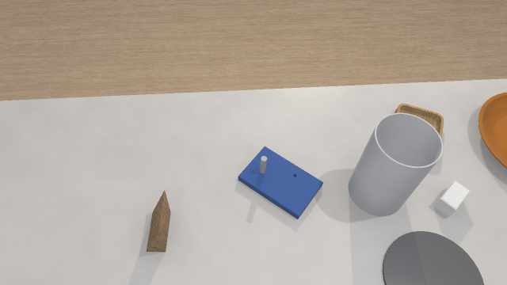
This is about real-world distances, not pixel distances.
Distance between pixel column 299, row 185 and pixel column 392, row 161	120 millimetres
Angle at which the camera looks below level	54 degrees
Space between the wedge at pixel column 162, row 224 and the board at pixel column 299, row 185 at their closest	85 millimetres
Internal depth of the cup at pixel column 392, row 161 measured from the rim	102 millimetres
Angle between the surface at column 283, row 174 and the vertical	90 degrees
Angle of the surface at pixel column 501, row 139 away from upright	90 degrees
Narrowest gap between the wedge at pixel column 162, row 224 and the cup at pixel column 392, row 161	206 millimetres
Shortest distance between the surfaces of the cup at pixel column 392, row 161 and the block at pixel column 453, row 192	34 millimetres
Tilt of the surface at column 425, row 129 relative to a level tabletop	90 degrees
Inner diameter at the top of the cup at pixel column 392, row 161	63 millimetres
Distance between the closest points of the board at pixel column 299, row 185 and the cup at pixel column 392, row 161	31 millimetres
